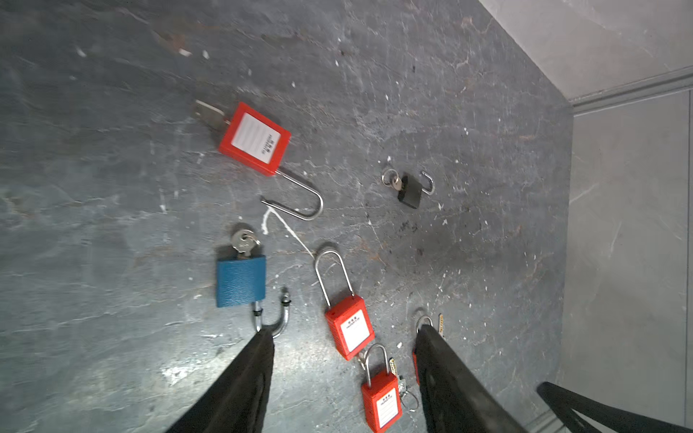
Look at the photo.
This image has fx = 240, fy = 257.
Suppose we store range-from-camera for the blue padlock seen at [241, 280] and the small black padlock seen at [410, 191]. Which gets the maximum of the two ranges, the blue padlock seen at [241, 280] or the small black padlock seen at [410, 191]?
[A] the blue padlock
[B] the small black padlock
B
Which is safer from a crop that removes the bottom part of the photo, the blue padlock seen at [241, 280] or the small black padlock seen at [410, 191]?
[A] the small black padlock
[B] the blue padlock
A
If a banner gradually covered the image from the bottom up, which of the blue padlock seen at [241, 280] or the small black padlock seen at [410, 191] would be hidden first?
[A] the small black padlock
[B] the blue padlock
B
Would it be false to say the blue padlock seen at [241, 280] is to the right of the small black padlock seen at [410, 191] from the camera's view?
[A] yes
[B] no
A
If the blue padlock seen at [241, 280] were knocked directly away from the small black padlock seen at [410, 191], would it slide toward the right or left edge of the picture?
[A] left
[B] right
A
